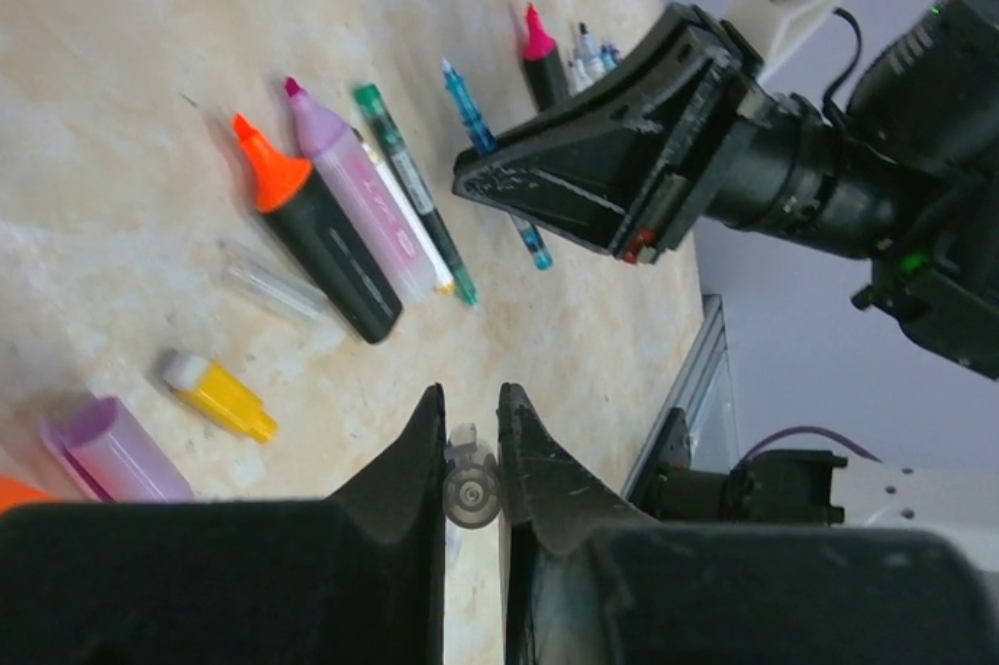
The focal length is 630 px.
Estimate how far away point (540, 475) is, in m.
0.090
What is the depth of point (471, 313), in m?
0.327
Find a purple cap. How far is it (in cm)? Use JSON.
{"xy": [112, 458], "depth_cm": 15.6}
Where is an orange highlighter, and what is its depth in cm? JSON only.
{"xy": [295, 202], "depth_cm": 20.9}
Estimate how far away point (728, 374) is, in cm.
80.9
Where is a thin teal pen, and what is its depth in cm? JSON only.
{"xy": [470, 113], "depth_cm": 27.3}
